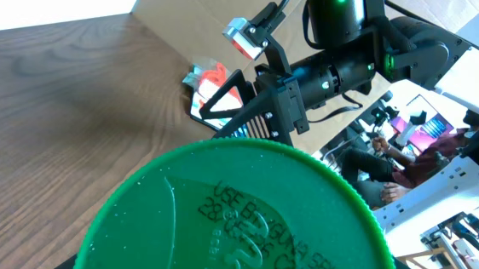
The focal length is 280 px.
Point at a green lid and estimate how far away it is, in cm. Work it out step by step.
Pixel: (233, 219)
Endpoints: (96, 216), (372, 216)
Size in the image = 372 - 96 = 276 px
Real size ≈ 6.2 cm
Distance = focal length * real size / size in the image = 280 * 6.2 / 276 = 6.3 cm
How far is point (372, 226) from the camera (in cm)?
6.2
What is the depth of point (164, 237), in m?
0.062
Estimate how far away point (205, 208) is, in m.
0.064
